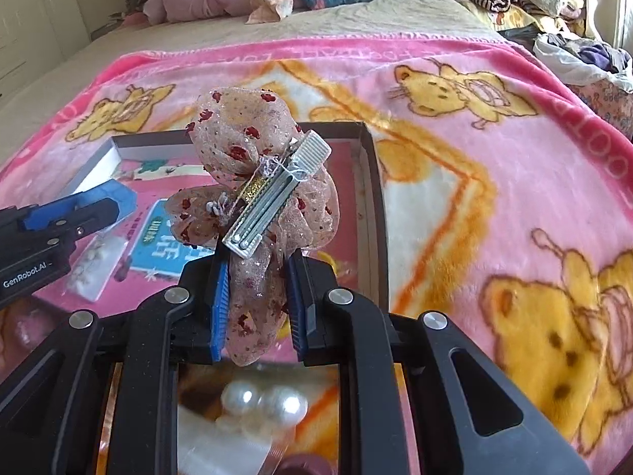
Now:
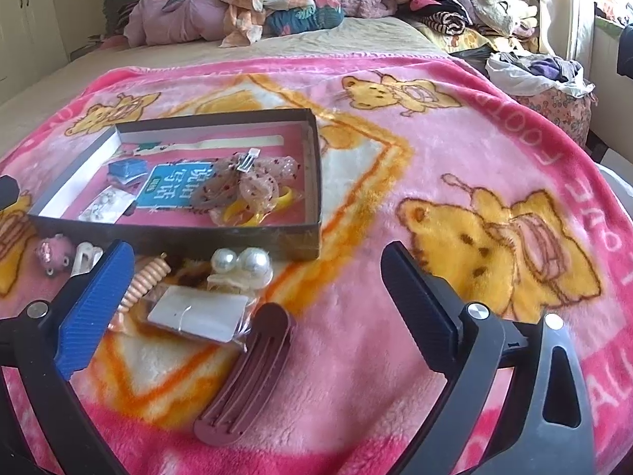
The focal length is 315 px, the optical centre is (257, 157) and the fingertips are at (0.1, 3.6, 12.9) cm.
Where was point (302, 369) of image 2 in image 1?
out of view
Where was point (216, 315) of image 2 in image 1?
[229, 464]
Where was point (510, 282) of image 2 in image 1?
[588, 398]
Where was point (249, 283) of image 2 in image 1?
[273, 430]
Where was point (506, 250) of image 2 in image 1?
[595, 358]
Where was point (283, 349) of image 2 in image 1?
out of view
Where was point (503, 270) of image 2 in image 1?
[587, 387]
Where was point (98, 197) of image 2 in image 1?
[85, 250]
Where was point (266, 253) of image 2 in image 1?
[298, 394]
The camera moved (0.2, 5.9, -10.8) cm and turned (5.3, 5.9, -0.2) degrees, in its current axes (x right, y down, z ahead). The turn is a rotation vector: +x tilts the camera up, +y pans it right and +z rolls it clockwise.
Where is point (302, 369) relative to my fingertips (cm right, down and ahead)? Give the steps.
Same point in image 1: out of view, so can't triangulate
Depth: about 16.5 cm
Right of the camera: about 2.9 cm
Down from the camera: about 13.4 cm
From the fingertips = (right, down, depth) - fingertips = (2.9, 13.4, 16.5) - (0.1, 3.6, 12.9) = (2.8, 9.8, 3.6) cm
Is that point where the fingertips would close? no
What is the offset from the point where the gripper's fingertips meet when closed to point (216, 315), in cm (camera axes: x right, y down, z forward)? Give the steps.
Same point in image 1: (229, 464)
Lens distortion: too large to triangulate
Depth: about 19.3 cm
Right of the camera: about -2.7 cm
Down from the camera: about 10.7 cm
From the fingertips = (right, down, depth) - fingertips = (-2.7, 10.7, 19.3) - (0.1, 3.6, 12.9) = (-2.8, 7.1, 6.4) cm
Is that point where the fingertips would close? no
